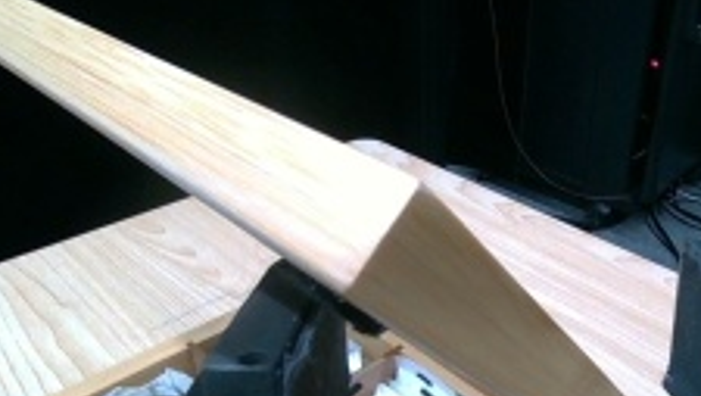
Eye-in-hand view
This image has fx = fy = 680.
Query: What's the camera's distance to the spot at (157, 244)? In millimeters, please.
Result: 553
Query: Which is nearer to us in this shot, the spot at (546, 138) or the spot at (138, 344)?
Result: spot at (138, 344)
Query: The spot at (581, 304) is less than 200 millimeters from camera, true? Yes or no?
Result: No
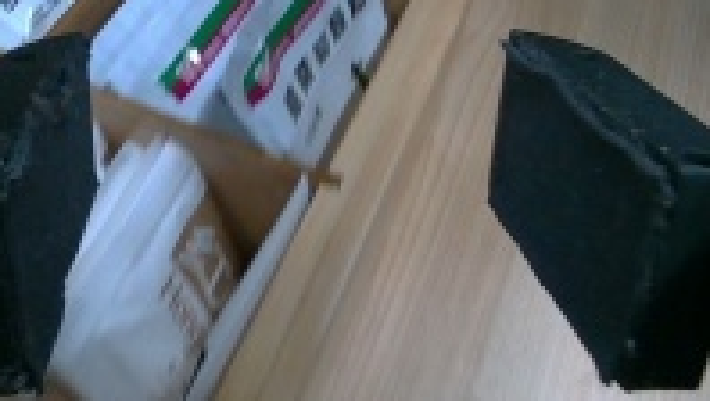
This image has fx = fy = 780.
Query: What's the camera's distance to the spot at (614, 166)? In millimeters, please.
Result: 86
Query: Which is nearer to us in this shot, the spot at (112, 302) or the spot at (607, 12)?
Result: spot at (112, 302)
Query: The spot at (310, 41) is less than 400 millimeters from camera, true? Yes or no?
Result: Yes
